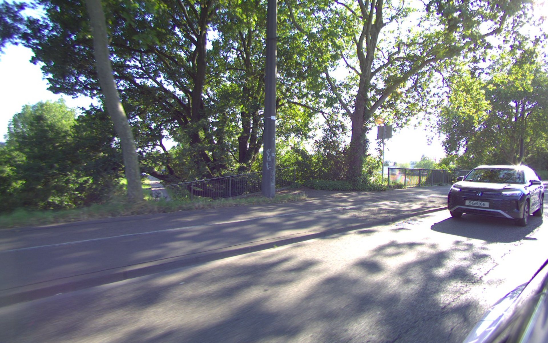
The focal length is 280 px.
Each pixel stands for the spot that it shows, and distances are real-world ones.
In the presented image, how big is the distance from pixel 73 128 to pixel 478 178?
1875cm

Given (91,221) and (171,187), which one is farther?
(171,187)

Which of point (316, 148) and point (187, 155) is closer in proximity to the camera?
point (187, 155)

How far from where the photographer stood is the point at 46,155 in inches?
587

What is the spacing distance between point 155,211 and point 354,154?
11.0 m

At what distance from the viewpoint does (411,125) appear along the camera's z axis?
22701 millimetres

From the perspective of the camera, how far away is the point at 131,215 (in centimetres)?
660

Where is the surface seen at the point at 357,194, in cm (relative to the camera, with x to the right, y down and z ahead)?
(379, 112, 1236)

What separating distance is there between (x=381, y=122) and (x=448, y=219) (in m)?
11.6

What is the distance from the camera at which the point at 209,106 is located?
49.8 feet

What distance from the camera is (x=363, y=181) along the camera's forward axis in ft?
48.2

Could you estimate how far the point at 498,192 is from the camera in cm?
769

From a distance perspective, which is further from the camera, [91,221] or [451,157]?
[451,157]

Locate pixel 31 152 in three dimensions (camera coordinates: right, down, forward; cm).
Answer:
(-1259, -81, 1491)

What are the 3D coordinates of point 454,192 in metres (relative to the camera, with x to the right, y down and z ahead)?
(5.59, 0.72, 8.62)

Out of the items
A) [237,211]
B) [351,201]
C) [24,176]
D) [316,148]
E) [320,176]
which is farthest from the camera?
[316,148]

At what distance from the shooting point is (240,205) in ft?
27.8

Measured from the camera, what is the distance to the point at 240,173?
1382 cm

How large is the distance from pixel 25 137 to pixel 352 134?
18356 millimetres

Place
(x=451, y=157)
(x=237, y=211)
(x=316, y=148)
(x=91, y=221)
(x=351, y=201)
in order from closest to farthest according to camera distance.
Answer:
(x=91, y=221), (x=237, y=211), (x=351, y=201), (x=316, y=148), (x=451, y=157)

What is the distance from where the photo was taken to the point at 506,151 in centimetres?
4129

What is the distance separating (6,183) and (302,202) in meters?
31.1

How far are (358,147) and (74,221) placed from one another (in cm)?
1273
